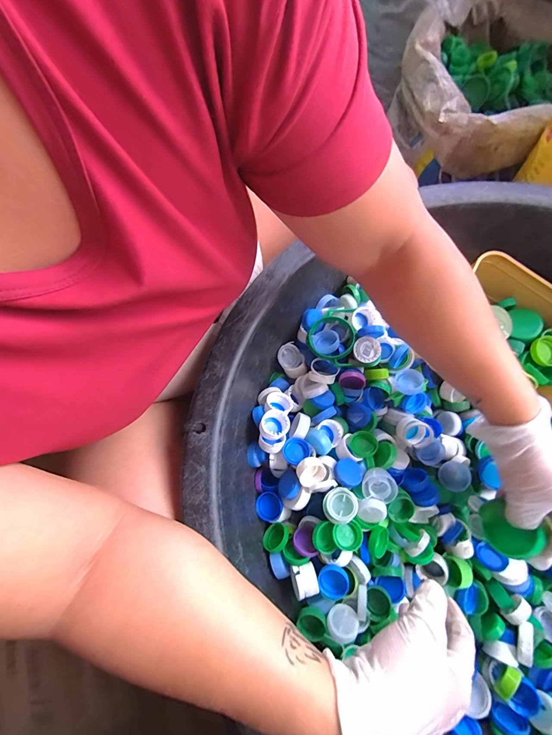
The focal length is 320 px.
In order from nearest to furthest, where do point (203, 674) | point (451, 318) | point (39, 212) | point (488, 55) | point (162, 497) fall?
point (39, 212) < point (203, 674) < point (451, 318) < point (162, 497) < point (488, 55)

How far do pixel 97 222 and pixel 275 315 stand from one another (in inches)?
8.84

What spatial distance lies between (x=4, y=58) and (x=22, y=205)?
53 mm

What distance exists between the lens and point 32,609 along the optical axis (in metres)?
0.186

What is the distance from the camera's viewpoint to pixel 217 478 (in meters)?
0.292

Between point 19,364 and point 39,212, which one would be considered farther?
point 19,364

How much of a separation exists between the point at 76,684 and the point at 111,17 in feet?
3.063

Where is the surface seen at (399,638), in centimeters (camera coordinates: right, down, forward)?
(8.7, 18.9, 22.2)

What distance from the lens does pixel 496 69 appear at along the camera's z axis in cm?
56.0

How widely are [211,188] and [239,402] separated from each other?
21.8 cm

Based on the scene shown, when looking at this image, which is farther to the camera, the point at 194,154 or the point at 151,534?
the point at 151,534

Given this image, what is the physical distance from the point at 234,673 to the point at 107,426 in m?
0.188

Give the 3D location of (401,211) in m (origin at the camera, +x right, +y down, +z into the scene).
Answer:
(0.091, -0.114, 0.231)

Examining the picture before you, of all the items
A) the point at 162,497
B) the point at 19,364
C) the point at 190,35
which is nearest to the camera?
the point at 190,35

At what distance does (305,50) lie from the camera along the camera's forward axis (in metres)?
0.140

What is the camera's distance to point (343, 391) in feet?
1.264

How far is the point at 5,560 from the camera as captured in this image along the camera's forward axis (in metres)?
0.172

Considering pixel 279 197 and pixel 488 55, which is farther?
pixel 488 55

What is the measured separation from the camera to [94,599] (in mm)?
199

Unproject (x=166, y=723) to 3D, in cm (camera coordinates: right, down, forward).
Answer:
(-19.9, 65.0, 58.0)

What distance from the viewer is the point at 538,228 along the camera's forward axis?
0.390 meters

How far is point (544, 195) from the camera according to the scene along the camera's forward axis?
373mm

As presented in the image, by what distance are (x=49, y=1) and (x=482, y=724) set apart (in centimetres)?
61.3
